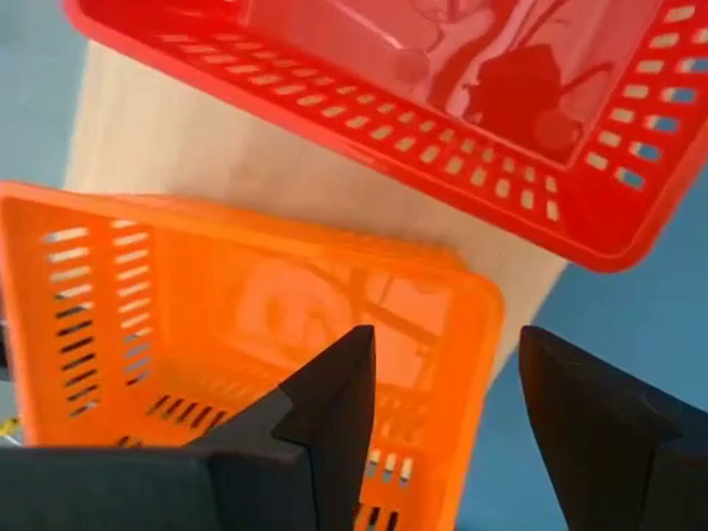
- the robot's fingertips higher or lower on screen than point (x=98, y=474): higher
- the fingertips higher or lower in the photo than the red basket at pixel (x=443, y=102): lower
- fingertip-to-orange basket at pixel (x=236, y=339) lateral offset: 0.083 metres to the left
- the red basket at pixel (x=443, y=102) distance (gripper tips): 0.094 metres
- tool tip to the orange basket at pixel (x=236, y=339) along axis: 0.089 metres
